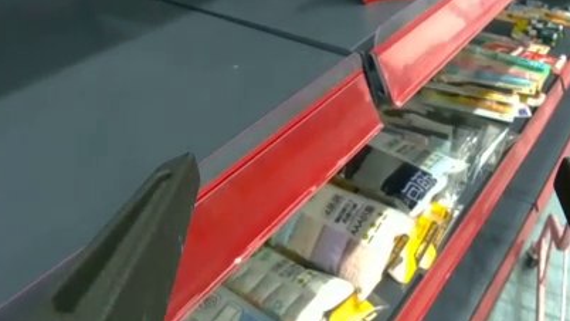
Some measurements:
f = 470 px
- So how far away from us is the spot at (441, 148) in this picture in mm?
- about 743 mm
- Compute the depth of the spot at (270, 4) in camera coordinates. (in mm)
- about 351 mm
- The spot at (47, 111): less than 600 mm from camera?
- yes
- What is the distance between the spot at (270, 4) and the spot at (248, 19), measured point to point in mm?
- about 26 mm
